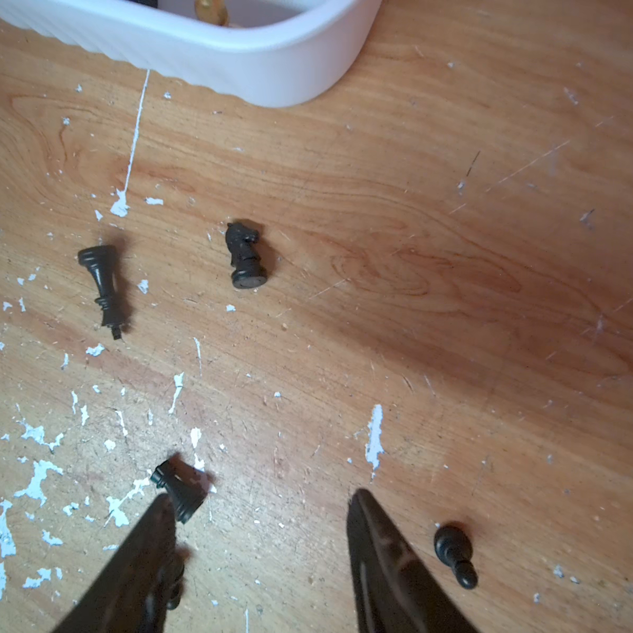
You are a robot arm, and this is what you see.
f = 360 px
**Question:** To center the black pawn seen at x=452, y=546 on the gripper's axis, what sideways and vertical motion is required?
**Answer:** 8.2 centimetres to the right; 6.9 centimetres down

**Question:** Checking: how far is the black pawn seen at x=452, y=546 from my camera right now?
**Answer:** ~15.6 centimetres

